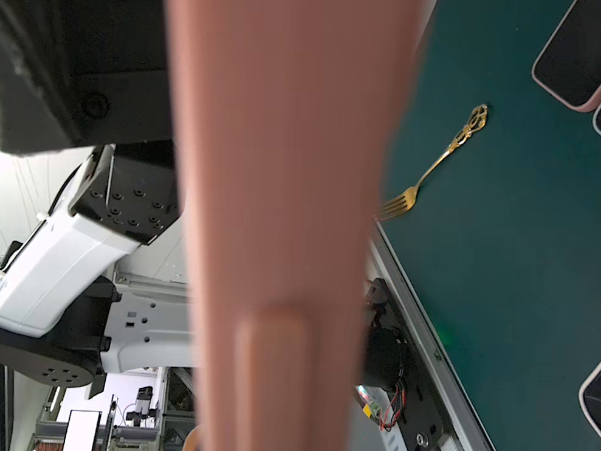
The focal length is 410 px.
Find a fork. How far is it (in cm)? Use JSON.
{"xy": [400, 204], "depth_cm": 54.6}
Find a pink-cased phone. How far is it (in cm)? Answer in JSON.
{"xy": [590, 105], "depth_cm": 31.9}
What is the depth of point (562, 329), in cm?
31.0
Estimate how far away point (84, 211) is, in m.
0.265
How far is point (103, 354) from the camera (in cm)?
38.0
